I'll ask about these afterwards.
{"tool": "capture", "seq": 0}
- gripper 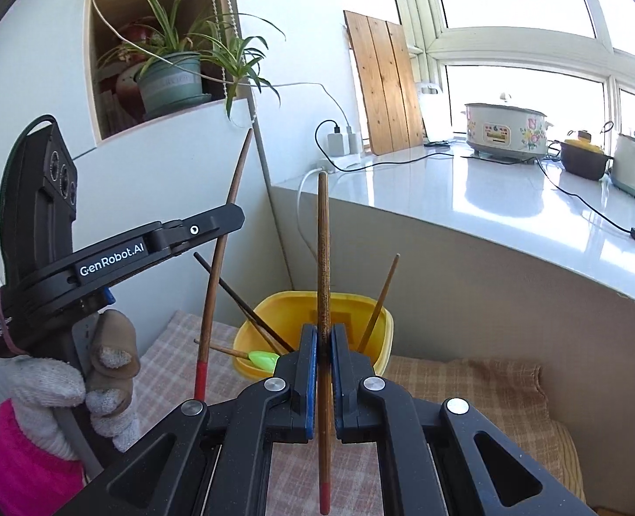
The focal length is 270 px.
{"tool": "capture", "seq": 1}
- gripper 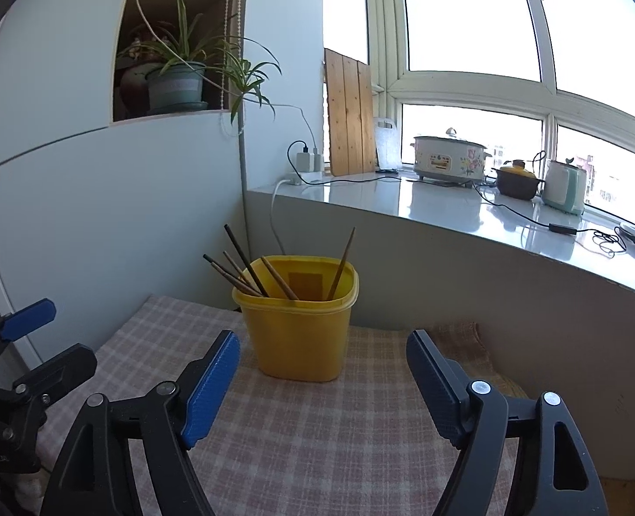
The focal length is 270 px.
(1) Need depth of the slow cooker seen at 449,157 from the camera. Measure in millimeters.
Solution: 707
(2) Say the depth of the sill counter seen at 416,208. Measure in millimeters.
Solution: 459
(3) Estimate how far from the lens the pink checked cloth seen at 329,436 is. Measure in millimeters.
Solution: 257
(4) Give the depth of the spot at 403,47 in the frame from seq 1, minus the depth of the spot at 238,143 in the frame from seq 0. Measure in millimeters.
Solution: 366
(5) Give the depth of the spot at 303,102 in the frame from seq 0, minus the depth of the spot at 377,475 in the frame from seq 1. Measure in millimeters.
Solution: 323
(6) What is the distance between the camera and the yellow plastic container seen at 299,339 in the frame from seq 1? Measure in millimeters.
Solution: 295
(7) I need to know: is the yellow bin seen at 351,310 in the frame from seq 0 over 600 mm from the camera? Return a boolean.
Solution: False
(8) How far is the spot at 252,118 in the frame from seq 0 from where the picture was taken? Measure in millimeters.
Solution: 476
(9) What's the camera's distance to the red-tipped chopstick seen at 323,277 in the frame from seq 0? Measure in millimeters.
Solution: 138
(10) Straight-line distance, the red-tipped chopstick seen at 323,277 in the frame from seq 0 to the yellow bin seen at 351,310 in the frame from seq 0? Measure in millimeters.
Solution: 155
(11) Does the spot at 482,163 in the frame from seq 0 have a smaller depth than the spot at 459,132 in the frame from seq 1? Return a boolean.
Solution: True
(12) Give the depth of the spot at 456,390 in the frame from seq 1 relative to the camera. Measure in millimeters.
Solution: 66
